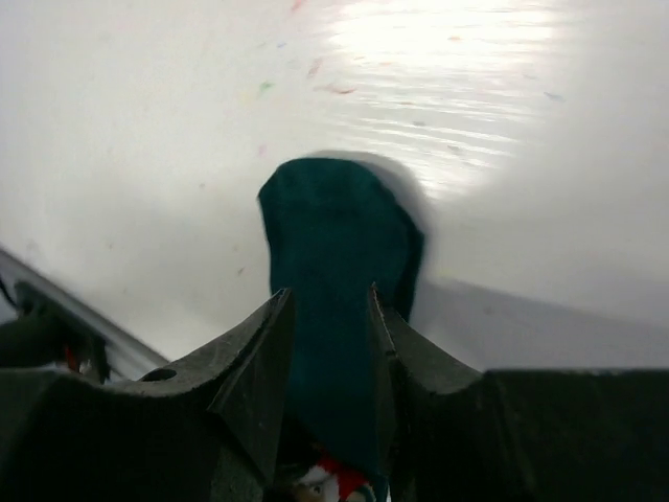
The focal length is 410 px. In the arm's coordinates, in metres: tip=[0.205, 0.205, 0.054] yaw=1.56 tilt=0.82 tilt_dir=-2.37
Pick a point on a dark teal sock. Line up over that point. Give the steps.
Dark teal sock: at (342, 237)
Where the gripper would land: (384, 269)
Error right in the picture: about -0.022 m
Error up in the picture: about 0.011 m
Picture right, in the arm's axes = (cos(yaw), sin(yaw)) = (cos(1.56), sin(1.56)) = (0.011, 1.000)
Picture up, in the arm's axes = (-sin(yaw), cos(yaw)) = (-1.000, 0.011)
Move = error right * picture right + error up * picture up = -0.022 * (0.011, 1.000) + 0.011 * (-1.000, 0.011) = (-0.011, -0.022) m
Goal = tip + move = (0.205, 0.205) + (-0.011, -0.022) = (0.194, 0.183) m
Distance to move = sqrt((-0.011)^2 + (-0.022)^2) = 0.025 m
Lined up before the move (within 0.02 m)? 0.025 >= 0.02, so no
